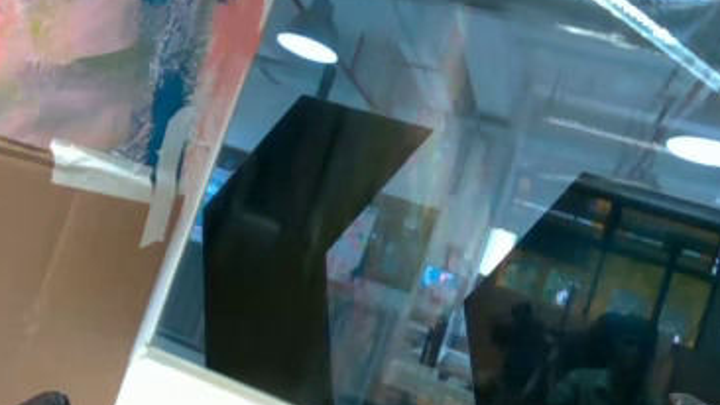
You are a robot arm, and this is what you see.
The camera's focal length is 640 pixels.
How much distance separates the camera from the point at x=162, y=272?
917 mm
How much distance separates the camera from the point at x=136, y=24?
731 mm
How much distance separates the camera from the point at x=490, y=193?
869 mm
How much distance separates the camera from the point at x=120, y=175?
774 mm
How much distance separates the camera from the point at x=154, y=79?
787 mm
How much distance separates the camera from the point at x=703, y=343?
788 mm
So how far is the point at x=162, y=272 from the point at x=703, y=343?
725 mm
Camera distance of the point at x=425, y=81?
910 mm
